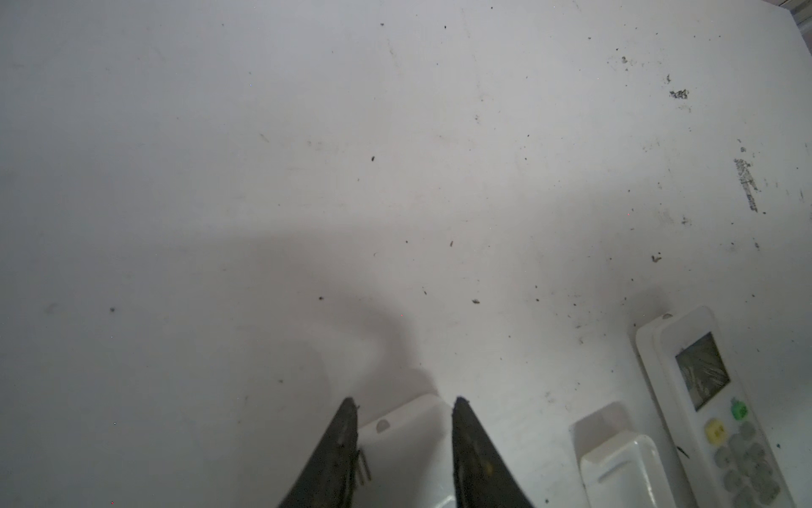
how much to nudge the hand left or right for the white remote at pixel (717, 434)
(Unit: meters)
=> Right by 0.157 meters
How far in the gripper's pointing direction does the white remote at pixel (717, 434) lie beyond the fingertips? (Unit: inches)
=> Around 1.0 inches
